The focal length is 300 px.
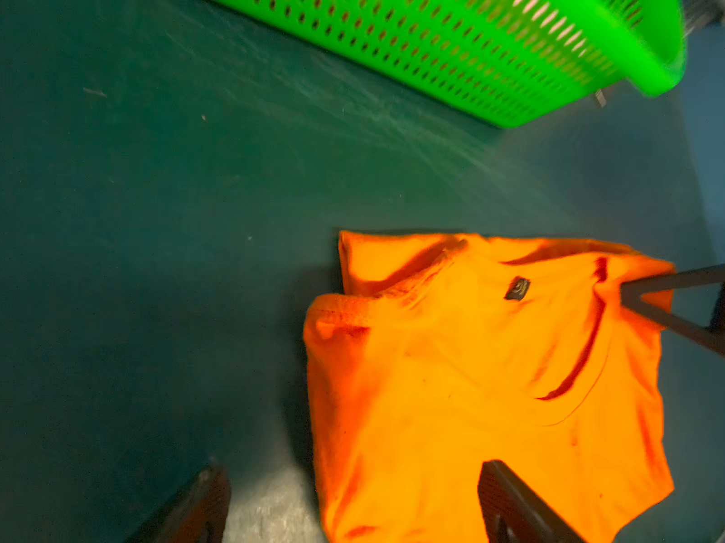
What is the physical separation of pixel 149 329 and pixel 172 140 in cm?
7.5

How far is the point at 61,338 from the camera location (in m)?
0.10

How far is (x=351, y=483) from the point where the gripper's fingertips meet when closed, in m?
0.04

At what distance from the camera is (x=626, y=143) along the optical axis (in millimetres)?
365

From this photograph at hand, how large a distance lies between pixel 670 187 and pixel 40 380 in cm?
62.4

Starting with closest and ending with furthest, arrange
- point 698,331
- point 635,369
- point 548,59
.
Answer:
point 548,59, point 698,331, point 635,369

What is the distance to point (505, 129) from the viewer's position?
252 mm

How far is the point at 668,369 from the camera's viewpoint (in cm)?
33.0

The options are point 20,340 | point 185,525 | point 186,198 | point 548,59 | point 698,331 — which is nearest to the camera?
point 185,525

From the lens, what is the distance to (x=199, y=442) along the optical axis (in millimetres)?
117

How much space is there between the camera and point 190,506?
7.1cm

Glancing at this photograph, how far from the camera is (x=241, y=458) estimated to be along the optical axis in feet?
0.41

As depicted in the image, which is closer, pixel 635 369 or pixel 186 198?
pixel 186 198

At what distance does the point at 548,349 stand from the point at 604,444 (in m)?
0.09

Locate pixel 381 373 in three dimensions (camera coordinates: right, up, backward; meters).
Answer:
(0.008, -0.044, -0.138)

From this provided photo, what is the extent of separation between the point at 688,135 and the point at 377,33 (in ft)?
2.01

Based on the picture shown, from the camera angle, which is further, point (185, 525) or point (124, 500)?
point (124, 500)

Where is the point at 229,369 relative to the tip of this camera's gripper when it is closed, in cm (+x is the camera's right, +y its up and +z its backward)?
(-5.5, 1.4, -3.3)

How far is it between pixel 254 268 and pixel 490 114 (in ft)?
0.64

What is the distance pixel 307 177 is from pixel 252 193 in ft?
0.10

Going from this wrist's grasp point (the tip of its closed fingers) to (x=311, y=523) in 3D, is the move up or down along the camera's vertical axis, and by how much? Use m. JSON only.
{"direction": "down", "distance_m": 0.053}

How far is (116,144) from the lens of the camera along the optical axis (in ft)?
0.40

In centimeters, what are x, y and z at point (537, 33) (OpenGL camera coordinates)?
(8.7, 11.1, -15.6)

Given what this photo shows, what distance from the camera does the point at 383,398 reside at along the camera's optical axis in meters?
0.14

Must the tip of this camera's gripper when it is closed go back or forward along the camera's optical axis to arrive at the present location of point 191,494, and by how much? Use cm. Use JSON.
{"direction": "back", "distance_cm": 1.9}

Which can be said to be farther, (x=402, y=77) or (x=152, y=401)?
(x=402, y=77)

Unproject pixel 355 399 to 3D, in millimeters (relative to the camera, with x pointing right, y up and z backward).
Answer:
(-3, -51, -128)
